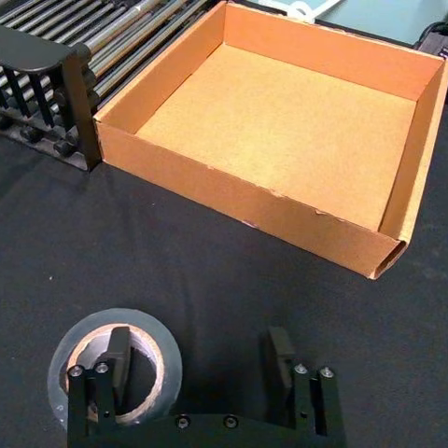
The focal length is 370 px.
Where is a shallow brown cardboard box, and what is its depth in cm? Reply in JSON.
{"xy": [292, 126], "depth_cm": 29.5}
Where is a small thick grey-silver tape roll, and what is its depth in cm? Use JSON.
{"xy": [87, 340], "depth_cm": 18.2}
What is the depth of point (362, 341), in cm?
19.3
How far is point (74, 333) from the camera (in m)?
0.184
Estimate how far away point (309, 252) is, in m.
0.225
